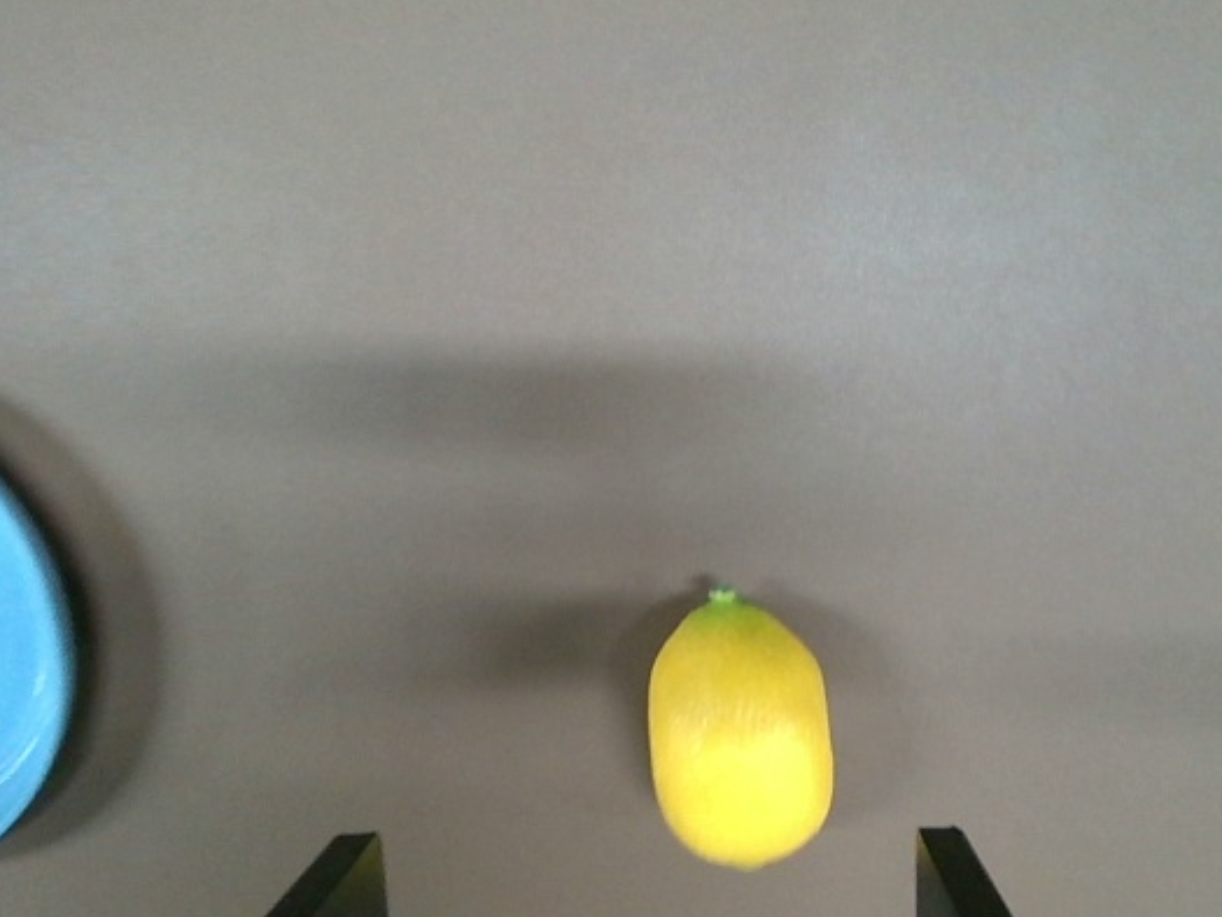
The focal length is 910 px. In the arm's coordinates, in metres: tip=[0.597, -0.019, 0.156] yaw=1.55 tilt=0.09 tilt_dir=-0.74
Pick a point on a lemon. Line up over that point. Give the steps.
Lemon: at (740, 731)
Going straight down, the gripper lands at: (698, 631)
Gap right in the image ≈ 0.013 m
Gap up in the image ≈ -0.023 m
Image right, in the arm's axes = (cos(yaw), sin(yaw)) = (cos(1.55), sin(1.55)) = (0.021, 1.000)
Image up, in the arm's axes = (-sin(yaw), cos(yaw)) = (-1.000, 0.021)
Move = gap right * image right + gap up * image up = 0.013 * (0.021, 1.000) + (-0.023) * (-1.000, 0.021) = (0.023, 0.013) m
Target = tip + move = (0.597, -0.019) + (0.023, 0.013) = (0.620, -0.006) m
Length of the move = sqrt(0.023^2 + 0.013^2) = 0.026 m
Lined up before the move (within 0.02 m)? 0.026 >= 0.02, so no
